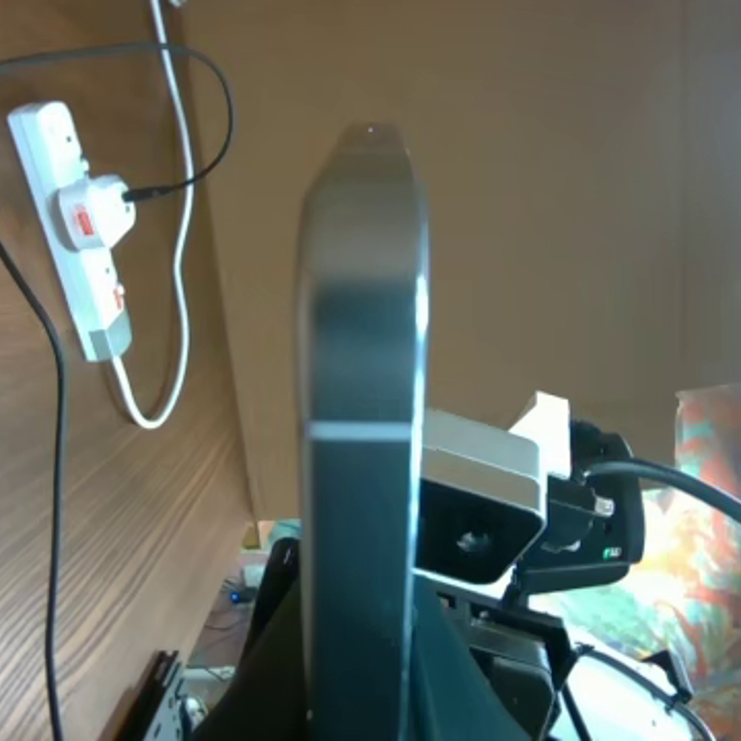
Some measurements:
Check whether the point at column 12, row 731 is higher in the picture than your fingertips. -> No
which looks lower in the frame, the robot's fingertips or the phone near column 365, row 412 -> The robot's fingertips
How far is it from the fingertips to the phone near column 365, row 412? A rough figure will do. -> About 5 cm
